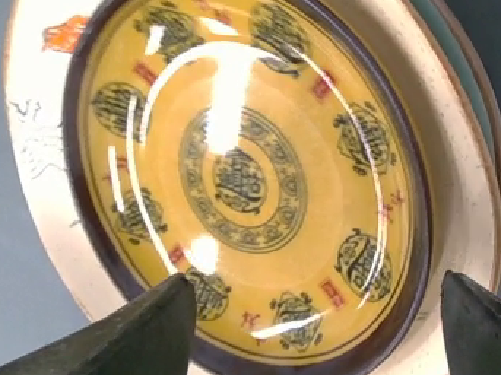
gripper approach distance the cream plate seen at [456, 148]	0.027 meters.
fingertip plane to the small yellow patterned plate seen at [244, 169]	0.059 meters.
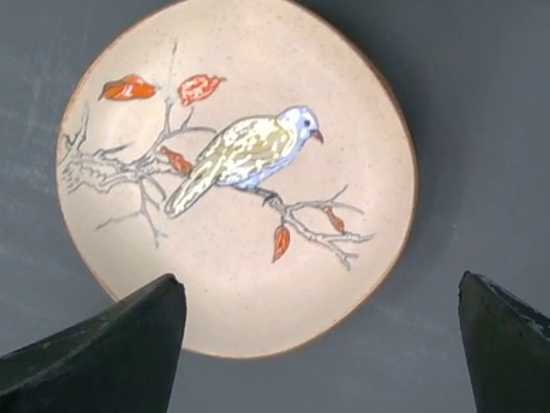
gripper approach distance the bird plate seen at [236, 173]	0.143 meters.
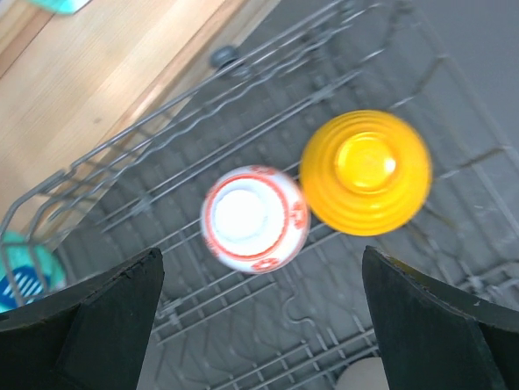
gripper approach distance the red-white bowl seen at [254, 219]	0.109 meters.
